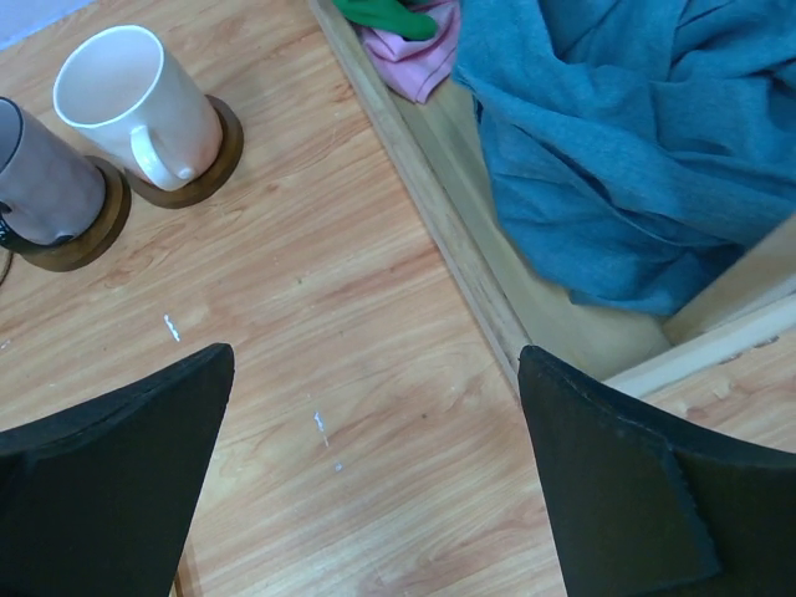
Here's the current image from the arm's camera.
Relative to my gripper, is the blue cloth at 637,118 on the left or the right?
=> The answer is right.
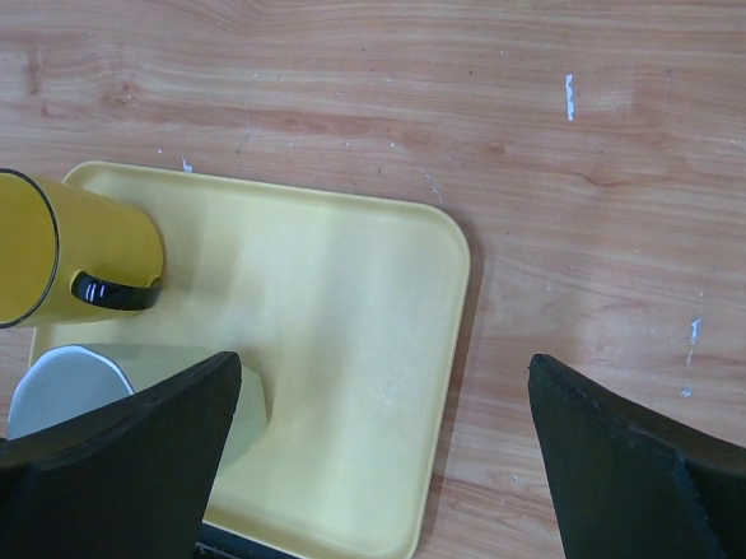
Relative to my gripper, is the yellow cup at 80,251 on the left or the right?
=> The answer is left.
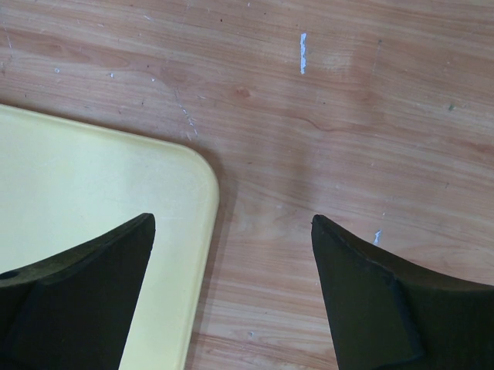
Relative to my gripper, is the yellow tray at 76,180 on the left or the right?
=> The answer is left.
